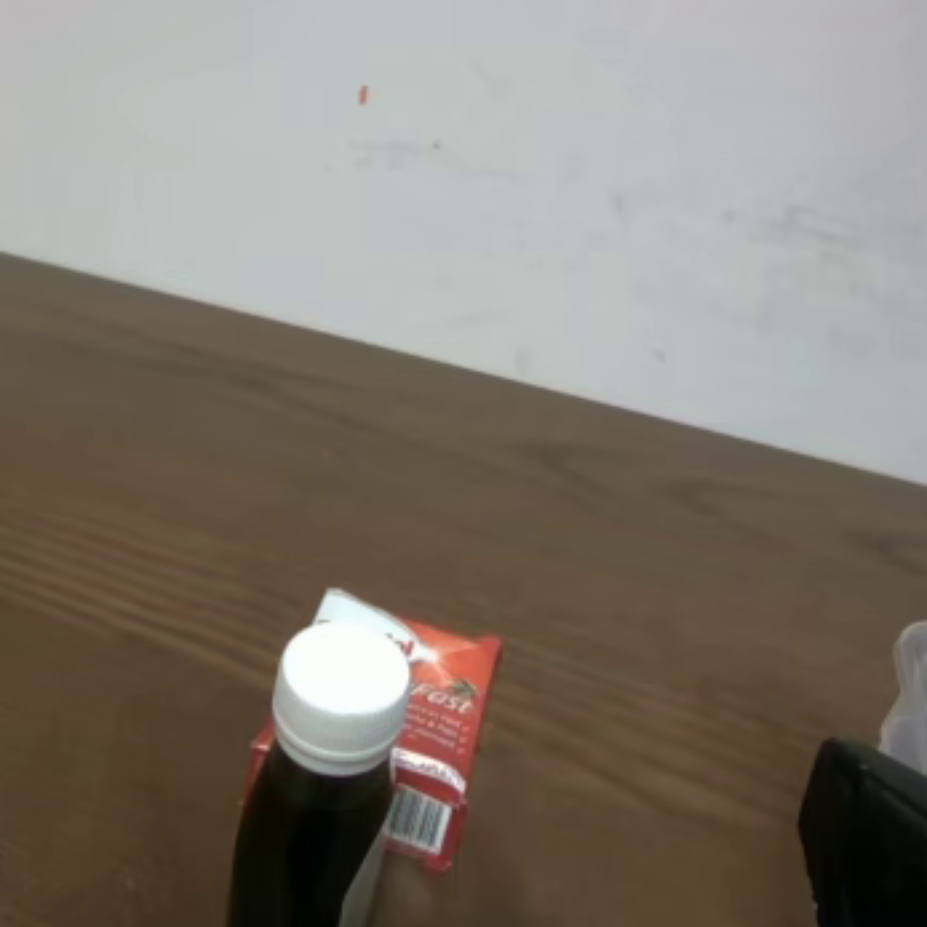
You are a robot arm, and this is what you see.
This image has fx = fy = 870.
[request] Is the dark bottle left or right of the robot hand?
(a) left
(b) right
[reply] (a)
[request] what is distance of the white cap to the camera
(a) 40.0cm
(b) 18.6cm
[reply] (b)
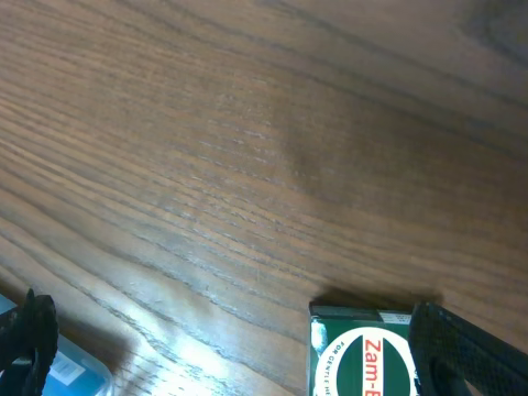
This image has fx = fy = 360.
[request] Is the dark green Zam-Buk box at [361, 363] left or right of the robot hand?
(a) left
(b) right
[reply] (b)
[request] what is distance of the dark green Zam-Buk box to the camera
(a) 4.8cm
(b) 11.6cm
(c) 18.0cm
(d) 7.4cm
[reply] (c)
